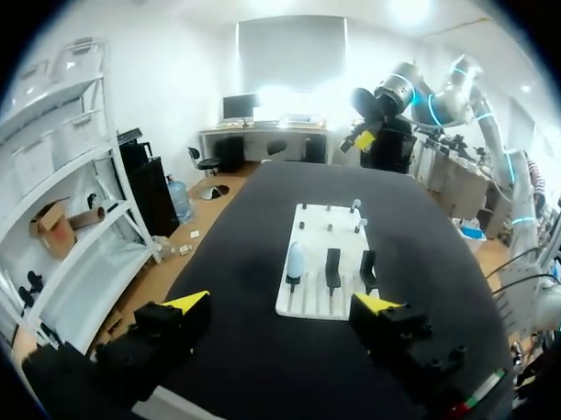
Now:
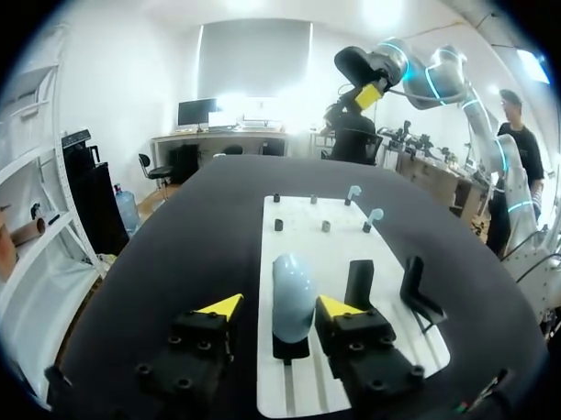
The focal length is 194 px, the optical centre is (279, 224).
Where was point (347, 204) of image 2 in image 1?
[351, 212]
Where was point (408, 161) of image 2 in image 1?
[442, 161]
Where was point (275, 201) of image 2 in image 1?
[303, 208]
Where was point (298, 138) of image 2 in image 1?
[339, 134]
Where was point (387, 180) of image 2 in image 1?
[402, 188]
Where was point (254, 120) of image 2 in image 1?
[298, 115]
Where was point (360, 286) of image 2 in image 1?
[332, 262]
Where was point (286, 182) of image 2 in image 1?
[316, 190]
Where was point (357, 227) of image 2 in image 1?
[351, 229]
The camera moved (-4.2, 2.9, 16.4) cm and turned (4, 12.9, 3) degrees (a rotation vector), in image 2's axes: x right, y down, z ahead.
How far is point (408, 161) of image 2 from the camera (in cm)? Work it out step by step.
Match in image 1: (442, 161)
Lens distortion: too large to triangulate
Depth by eye ≈ 168.7 cm
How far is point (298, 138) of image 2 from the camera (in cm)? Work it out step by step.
Match in image 1: (339, 134)
Lens distortion: too large to triangulate
Depth by eye ≈ 230.5 cm
